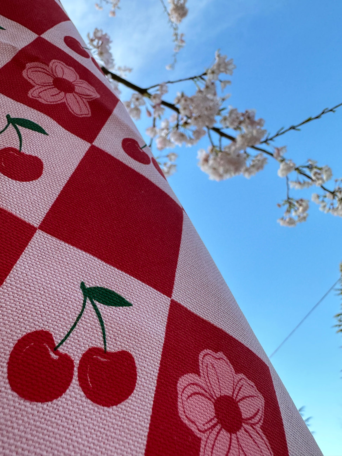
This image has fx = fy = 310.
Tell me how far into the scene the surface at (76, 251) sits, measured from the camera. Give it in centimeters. Roughly 25.1 centimeters from the viewpoint.
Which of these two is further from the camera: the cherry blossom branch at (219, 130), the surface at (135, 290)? My answer is the cherry blossom branch at (219, 130).
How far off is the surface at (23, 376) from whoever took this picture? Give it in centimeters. I'd say 18.6 centimeters.
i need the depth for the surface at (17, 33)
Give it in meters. About 0.384 meters.
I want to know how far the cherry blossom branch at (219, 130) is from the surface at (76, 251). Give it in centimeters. I get 80.5 centimeters.
